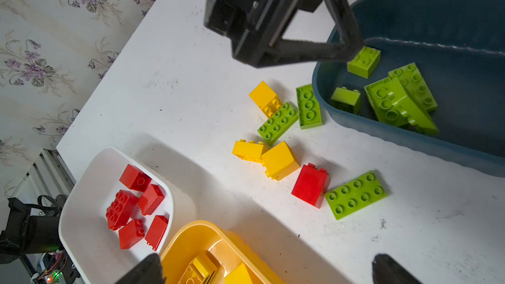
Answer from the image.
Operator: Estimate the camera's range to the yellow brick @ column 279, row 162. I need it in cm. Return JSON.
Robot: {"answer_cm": 28.5}
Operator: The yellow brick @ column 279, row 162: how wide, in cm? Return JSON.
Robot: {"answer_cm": 4.1}
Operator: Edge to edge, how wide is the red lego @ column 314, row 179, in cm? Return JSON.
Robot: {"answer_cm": 3.6}
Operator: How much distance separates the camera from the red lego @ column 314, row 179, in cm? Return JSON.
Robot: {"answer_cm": 25.9}
